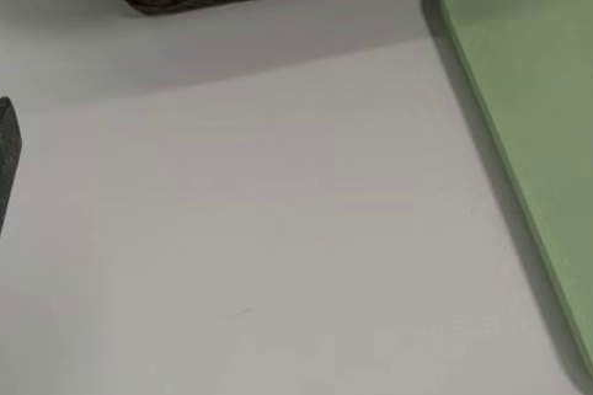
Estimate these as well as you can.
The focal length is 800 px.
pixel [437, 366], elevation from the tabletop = 0.00 meters
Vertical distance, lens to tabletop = 0.37 meters
